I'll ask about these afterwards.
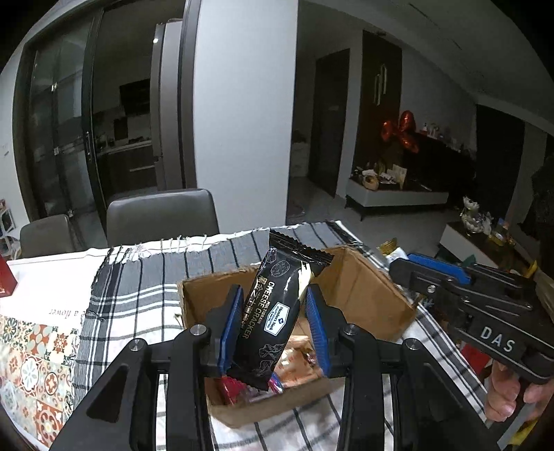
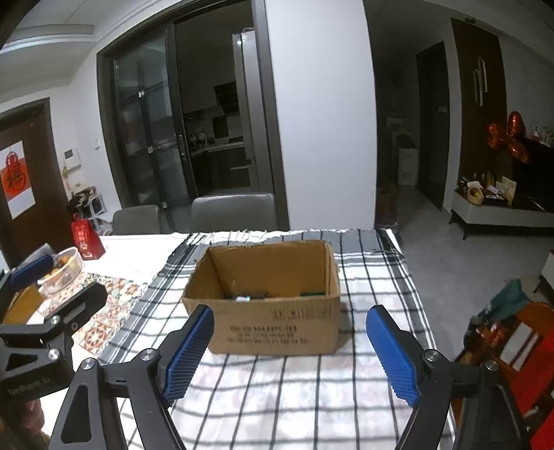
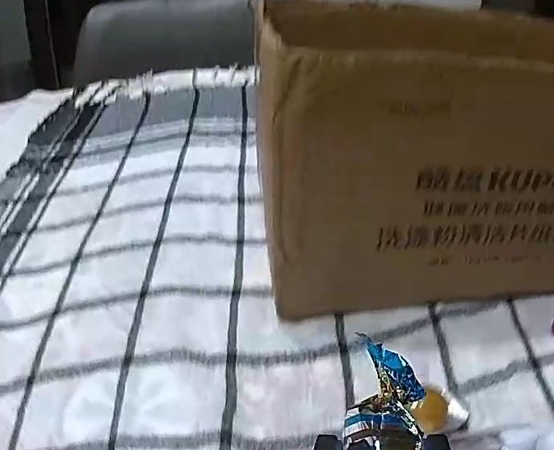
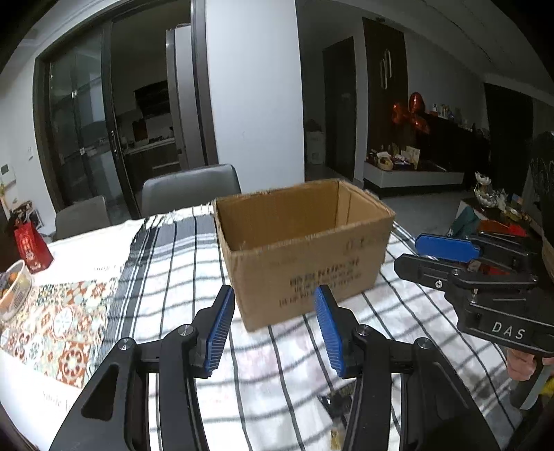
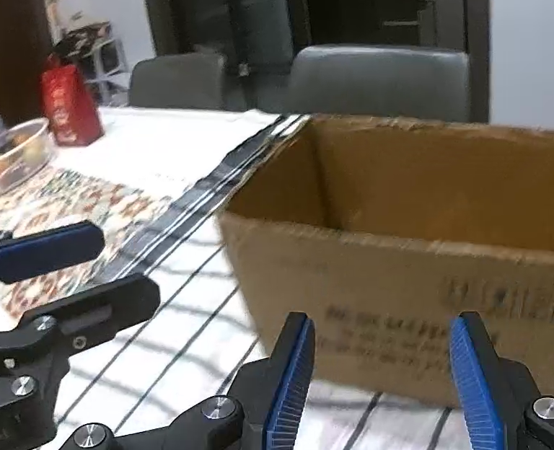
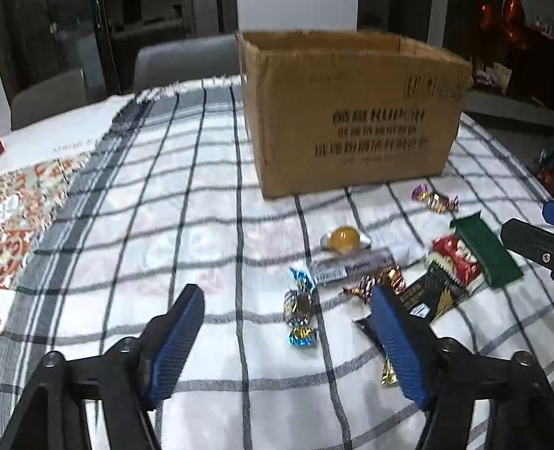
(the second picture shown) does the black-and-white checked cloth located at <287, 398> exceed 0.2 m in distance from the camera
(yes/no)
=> Yes
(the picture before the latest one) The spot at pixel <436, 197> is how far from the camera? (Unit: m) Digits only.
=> 0.34
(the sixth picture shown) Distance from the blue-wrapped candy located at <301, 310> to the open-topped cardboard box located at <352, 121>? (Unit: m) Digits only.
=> 0.17
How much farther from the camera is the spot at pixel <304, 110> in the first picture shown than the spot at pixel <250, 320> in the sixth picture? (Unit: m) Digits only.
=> 2.83
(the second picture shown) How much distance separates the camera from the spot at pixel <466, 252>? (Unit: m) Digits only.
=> 1.56
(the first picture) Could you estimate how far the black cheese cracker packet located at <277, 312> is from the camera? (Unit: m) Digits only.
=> 0.11
